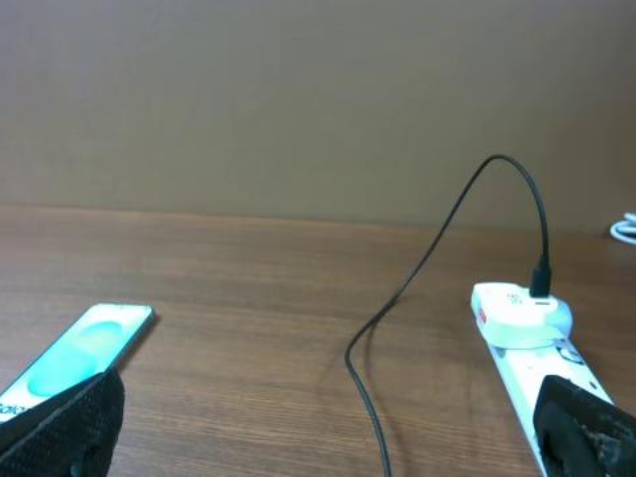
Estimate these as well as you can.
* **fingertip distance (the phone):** 363 millimetres
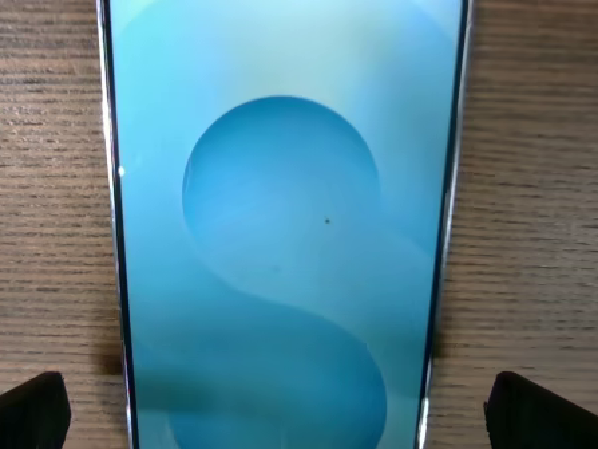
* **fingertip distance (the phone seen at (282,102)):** 62 millimetres
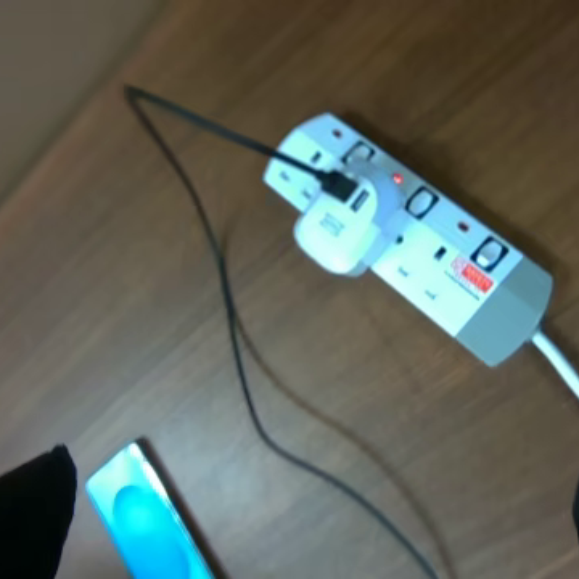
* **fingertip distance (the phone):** 387 millimetres
